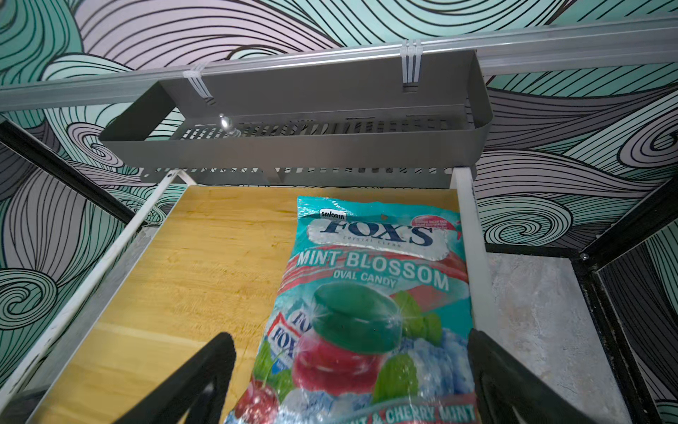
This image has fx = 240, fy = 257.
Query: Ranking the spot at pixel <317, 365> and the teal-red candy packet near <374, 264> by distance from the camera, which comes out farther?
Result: teal-red candy packet near <374, 264>
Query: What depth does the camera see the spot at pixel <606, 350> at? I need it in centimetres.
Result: 39.1
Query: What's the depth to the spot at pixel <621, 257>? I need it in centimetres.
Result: 44.4
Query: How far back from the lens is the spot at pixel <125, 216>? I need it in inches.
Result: 28.7
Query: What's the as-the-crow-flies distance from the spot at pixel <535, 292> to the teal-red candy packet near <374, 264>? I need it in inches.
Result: 18.9
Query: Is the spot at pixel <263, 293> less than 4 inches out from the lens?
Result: no
